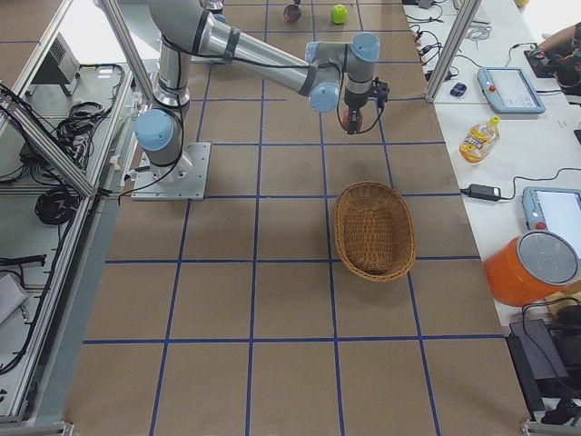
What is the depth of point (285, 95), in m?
1.432
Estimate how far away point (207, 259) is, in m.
1.064
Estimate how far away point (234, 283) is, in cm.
102.6
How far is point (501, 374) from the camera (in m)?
0.894
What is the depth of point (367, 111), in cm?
138.8
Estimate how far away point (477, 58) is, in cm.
166.6
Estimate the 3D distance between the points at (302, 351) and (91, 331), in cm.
60.6
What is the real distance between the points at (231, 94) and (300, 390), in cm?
115.8
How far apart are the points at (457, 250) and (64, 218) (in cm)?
197.0
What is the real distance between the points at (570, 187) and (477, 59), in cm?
78.6
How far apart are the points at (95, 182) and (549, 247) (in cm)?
221.5
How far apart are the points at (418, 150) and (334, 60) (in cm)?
57.5
